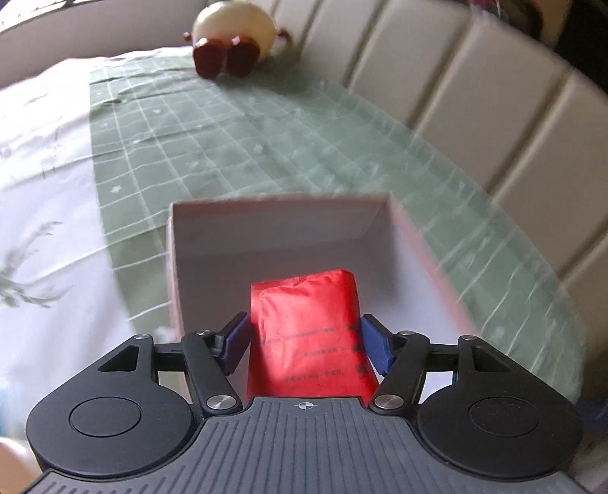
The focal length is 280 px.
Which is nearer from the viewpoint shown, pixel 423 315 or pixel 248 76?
pixel 423 315

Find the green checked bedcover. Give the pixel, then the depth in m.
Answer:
(236,144), 0.373 m

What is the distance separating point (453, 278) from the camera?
313 millimetres

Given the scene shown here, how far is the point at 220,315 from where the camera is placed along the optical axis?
0.694 ft

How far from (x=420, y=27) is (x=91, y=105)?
2.107 ft

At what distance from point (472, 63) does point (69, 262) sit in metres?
0.613

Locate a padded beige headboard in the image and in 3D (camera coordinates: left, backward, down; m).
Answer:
(474,95), at (-0.282, -0.360, -0.262)

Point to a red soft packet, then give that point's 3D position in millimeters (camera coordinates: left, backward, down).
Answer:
(310, 334), at (-2, -130, 39)

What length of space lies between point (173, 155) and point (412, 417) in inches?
14.67

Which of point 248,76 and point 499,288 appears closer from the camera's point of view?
point 499,288

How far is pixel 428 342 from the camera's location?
9.2cm

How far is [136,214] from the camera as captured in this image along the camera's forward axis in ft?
0.818

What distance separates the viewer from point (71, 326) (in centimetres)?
16.1

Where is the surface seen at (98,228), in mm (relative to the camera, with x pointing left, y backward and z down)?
(205, -227, -23)

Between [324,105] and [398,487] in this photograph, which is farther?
[324,105]

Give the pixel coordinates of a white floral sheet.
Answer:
(41, 160)

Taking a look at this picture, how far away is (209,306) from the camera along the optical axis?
21.4 centimetres

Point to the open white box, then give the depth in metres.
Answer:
(281,224), 0.237 metres

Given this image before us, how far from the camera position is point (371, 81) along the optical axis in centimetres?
49.8

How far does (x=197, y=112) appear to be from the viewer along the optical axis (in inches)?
16.51

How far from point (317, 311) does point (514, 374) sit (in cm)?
9.5

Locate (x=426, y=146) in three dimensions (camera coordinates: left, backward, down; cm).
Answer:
(-21.9, -45.9, -19.2)
